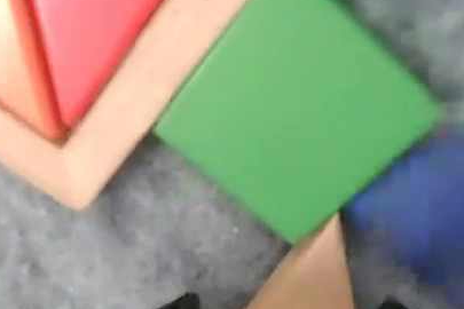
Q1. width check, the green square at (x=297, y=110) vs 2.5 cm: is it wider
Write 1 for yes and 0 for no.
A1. 1

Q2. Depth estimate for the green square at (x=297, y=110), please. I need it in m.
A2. 0.087

